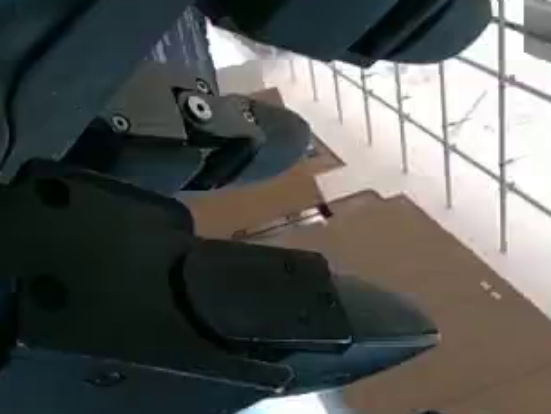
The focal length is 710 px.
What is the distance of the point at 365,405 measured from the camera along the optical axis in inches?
102.63

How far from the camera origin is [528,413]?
246.0cm

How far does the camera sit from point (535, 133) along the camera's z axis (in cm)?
359.0

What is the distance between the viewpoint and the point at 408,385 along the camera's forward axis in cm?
266.2

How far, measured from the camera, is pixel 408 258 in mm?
3385

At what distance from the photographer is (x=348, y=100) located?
16.051 ft

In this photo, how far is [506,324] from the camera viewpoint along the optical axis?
286.6 cm

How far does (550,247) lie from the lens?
354.2cm

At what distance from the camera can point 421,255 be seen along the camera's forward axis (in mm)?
3398
